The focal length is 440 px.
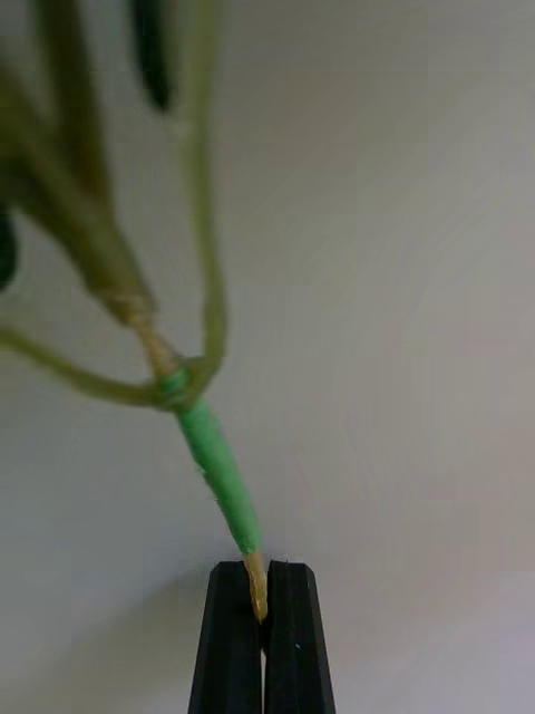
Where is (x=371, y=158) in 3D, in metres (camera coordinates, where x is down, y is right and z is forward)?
(-0.032, 0.017, 0.070)

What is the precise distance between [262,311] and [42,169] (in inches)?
1.64

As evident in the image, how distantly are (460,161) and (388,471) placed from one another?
0.062 m

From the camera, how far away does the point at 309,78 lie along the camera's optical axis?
0.065 m

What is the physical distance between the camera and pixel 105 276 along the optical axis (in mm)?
73

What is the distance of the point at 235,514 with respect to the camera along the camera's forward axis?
9.7cm

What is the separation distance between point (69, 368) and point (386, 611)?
3.88 inches

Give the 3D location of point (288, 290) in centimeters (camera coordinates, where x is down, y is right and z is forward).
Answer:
(-1.2, 0.4, 7.8)

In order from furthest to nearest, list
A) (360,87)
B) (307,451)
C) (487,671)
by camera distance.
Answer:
(487,671) > (307,451) > (360,87)

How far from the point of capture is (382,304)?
79 millimetres

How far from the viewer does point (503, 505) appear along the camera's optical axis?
0.326ft

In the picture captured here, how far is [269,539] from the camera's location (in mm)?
101

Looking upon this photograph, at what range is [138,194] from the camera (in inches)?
2.75

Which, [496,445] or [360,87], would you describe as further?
[496,445]

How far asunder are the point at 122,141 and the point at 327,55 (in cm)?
3.3

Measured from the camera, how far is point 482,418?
0.090 m

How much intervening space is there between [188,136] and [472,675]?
155 mm

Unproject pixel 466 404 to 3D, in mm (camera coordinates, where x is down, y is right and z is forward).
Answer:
(10, 41, 88)

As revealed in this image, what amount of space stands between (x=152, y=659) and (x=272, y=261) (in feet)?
0.367

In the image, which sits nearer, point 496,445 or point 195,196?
point 195,196

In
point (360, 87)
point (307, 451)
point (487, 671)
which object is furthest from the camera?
point (487, 671)

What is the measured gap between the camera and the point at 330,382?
86 millimetres

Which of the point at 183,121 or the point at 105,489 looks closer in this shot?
the point at 183,121
